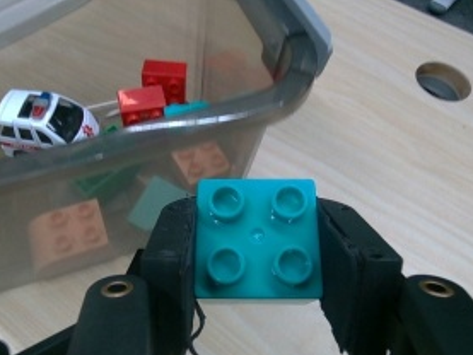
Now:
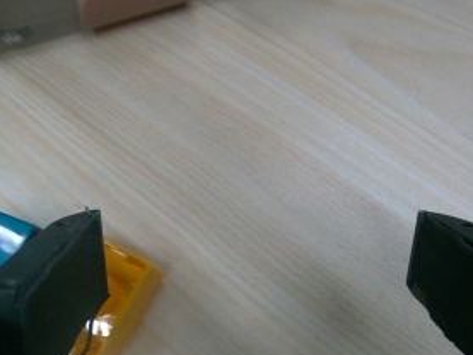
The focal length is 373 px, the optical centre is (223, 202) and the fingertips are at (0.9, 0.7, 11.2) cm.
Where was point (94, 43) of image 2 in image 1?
[43, 286]
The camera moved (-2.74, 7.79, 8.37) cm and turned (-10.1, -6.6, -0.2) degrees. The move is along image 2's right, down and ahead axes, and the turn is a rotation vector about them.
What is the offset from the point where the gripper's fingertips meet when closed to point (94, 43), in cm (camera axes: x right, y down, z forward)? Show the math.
Match in image 1: (43, 286)
Lens distortion: small
Corrected for the turn = (43, 286) rotated by (10.1, 6.6, 0.2) degrees = (97, 216)
Disparity in y = 216 - 43 = 173 px
Pixels from centre = 216 - 202 = 14 px
Depth = (focal length × move down - pixels from centre × move ahead) / disparity = (373 × 7.79 - 14 × 8.37) / 173 = (2905.67 - 117.18) / 173 = 2788.49 / 173 = 16.1 cm
Right of the camera = (x - centre x) × depth / focal length = (94 - 223) × 16.1 / 373 = -5.6 cm
Down from the camera = (y - centre y) × depth / focal length = (43 - 202) × 16.1 / 373 = -6.9 cm
Offset = (right, down, depth) - fingertips = (-5.6, -6.9, 16.1) - (0.9, 0.7, 11.2) = (-6.5, -7.6, 4.9) cm
Would the fingertips close on that exact spot? no
